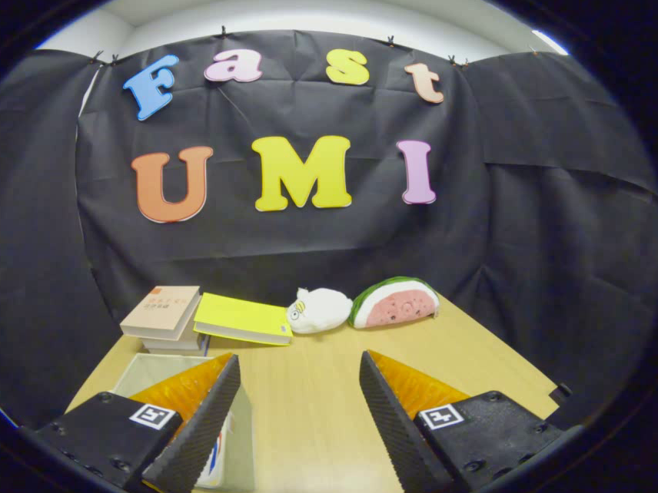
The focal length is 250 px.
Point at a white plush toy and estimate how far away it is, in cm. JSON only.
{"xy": [317, 312], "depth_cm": 65.1}
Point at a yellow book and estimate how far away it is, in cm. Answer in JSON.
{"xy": [239, 319], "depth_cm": 60.7}
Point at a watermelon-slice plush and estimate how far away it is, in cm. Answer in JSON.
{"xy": [400, 300], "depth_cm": 65.1}
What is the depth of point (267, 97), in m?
0.737
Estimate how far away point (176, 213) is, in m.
0.808
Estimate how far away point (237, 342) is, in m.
0.638
